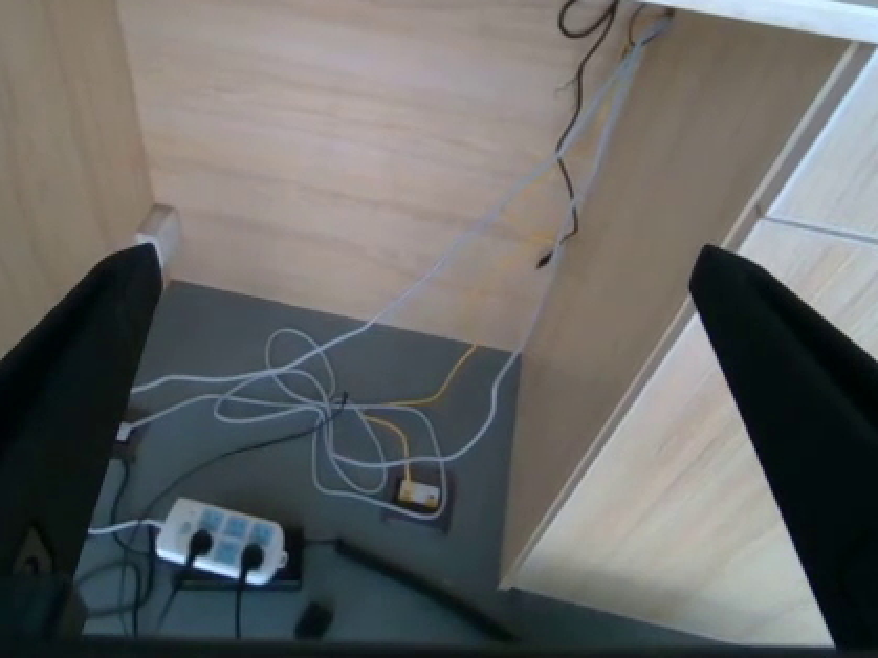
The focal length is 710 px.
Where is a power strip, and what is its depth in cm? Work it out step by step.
Location: (225, 531)
Edges: (215, 572), (231, 512)
Size in pixels = sqrt((231 - 215)^2 + (572 - 512)^2) = 62 px
Physical size ≈ 8.7 cm
Distance = focal length * physical size / size in pixels = 710 * 8.7 / 62 = 99.6 cm
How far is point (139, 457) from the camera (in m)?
1.215
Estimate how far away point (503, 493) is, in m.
1.202
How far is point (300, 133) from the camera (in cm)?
109.4
